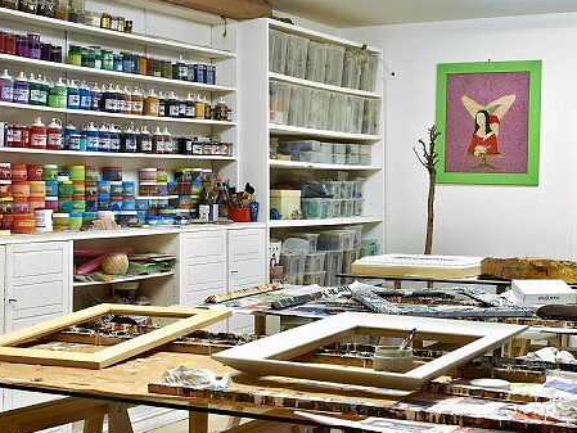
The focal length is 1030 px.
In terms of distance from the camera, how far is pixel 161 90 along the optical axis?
276 inches

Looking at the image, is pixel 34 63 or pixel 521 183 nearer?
pixel 34 63

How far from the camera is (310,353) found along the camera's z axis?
3168mm

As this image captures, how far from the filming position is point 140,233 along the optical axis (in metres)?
6.21

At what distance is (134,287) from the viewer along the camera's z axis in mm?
6343

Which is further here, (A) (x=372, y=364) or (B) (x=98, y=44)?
(B) (x=98, y=44)

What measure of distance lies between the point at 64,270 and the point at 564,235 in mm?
4353

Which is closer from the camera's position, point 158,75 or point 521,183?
point 158,75

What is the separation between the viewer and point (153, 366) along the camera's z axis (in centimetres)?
319

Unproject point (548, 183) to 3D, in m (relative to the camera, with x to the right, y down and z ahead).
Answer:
(2.12, -0.27, 8.32)

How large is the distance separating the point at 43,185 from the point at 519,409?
3.81 metres

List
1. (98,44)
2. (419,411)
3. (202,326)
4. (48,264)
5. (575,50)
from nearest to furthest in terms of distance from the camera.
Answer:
(419,411), (202,326), (48,264), (98,44), (575,50)

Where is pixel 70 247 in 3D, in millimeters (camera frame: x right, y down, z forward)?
(-1177, 170, 5646)

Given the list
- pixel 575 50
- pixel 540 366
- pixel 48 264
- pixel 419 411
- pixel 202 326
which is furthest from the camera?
pixel 575 50

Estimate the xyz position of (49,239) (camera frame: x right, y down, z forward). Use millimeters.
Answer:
(-1251, 125, 5492)

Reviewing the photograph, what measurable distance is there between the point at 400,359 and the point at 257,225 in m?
4.38

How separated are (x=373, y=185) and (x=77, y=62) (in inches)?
140

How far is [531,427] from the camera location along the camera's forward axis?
2.35 m

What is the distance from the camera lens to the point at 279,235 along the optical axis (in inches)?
317

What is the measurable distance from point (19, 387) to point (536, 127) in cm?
623

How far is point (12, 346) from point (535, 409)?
178 centimetres

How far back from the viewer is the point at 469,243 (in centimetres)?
870

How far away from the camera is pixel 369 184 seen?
9.02 metres
